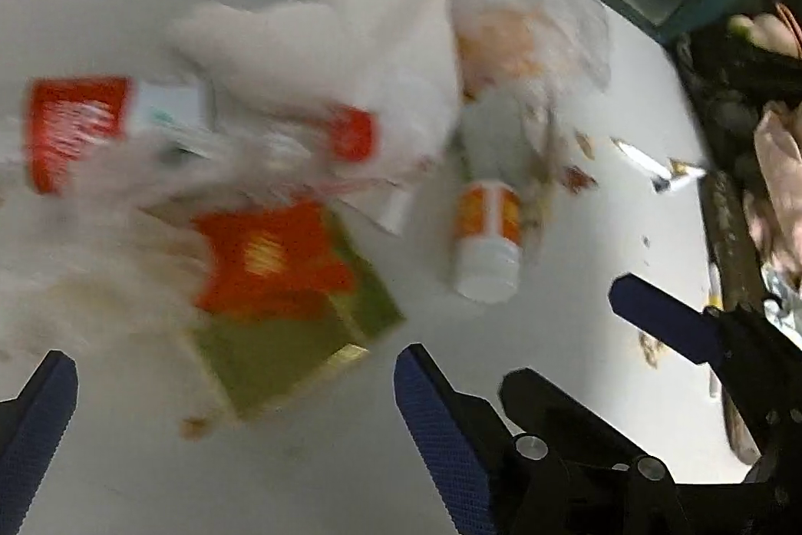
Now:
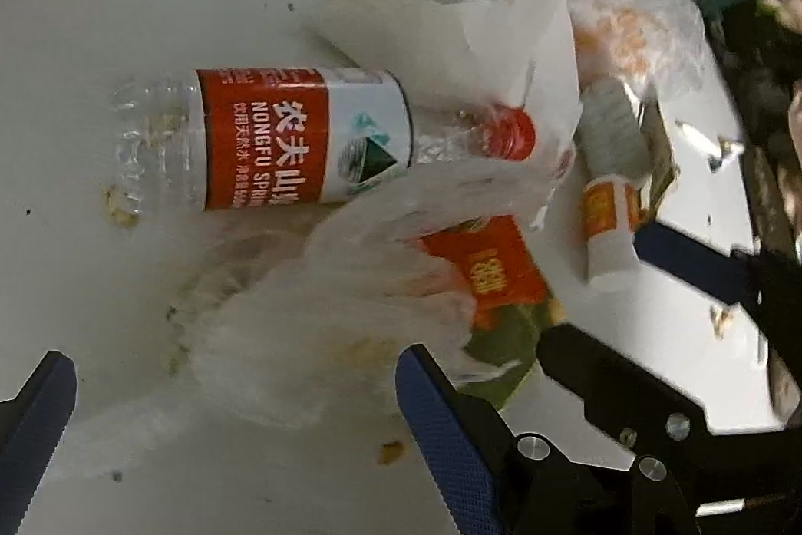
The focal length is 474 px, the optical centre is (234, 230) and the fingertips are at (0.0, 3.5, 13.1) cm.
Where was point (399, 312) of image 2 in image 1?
[147, 278]
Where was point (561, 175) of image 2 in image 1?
[419, 177]
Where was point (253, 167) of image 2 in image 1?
[64, 156]
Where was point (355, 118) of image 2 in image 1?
[156, 115]
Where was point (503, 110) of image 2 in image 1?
[339, 110]
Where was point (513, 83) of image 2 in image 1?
[362, 86]
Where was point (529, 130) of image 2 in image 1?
[366, 130]
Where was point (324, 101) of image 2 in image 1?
[132, 101]
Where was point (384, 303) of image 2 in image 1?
[137, 266]
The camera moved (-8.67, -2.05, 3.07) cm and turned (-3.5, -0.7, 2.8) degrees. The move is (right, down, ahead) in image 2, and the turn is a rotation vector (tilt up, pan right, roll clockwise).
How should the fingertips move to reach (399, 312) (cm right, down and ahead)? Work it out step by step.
In image 1: (147, 278)
Lens distortion: small
Corrected for the turn = (147, 278) rotated by (3.5, 0.7, -2.8) degrees = (155, 253)
Parallax in x = 155 - 399 = -244 px
Pixels from centre = 155 - 234 = -79 px
Depth = (focal length * move right - pixels from centre * move ahead) / parallax = (474 * (-8.67) - (-79) * 3.07) / (-244) = (-4109.58 - (-242.53)) / (-244) = -3867.05 / (-244) = 15.8 cm
Right of the camera ~ 5.8 cm
Down from the camera ~ 2.9 cm
Offset = (right, down, depth) - fingertips = (5.8, 2.9, 15.8) - (0.0, 3.5, 13.1) = (5.8, -0.6, 2.7) cm
Is that point where the fingertips would close? no
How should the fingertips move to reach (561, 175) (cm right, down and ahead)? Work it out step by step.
In image 1: (419, 177)
Lens distortion: too large to triangulate
Depth by eye ~ 23.6 cm
Right of the camera ~ 19.8 cm
Down from the camera ~ -3.4 cm
Offset = (right, down, depth) - fingertips = (19.8, -3.4, 23.6) - (0.0, 3.5, 13.1) = (19.8, -6.9, 10.5) cm
Is that point where the fingertips would close? no
